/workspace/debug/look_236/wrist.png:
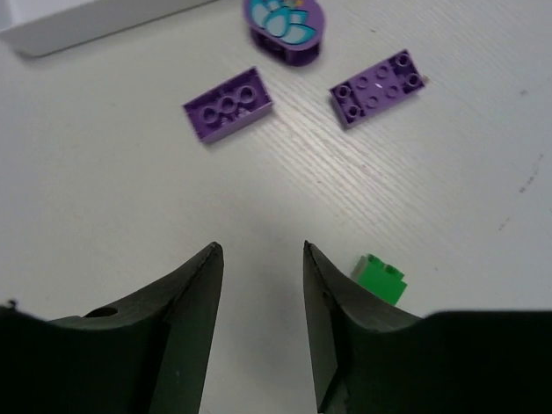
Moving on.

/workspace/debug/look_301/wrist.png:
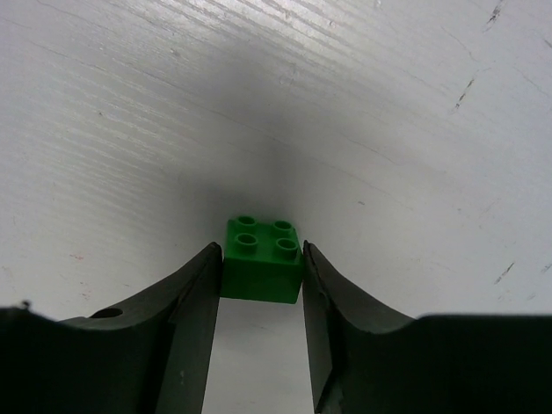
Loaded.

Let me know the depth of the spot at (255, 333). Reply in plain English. It's about 187 mm away.
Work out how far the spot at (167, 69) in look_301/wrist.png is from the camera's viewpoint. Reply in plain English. Roughly 128 mm from the viewpoint.
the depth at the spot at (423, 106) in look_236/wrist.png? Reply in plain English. Roughly 268 mm from the viewpoint.
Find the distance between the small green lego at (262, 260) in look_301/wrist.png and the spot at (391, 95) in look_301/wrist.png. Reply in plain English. approx 85 mm
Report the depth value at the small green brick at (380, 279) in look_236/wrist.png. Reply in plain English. Looks like 244 mm.
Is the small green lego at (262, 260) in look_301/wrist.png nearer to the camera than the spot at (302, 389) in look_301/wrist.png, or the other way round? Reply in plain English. Should be the small green lego at (262, 260) in look_301/wrist.png.
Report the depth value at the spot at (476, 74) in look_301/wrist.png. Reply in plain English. 140 mm.
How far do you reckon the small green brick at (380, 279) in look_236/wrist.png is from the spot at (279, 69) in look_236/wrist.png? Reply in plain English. Roughly 180 mm in a straight line.
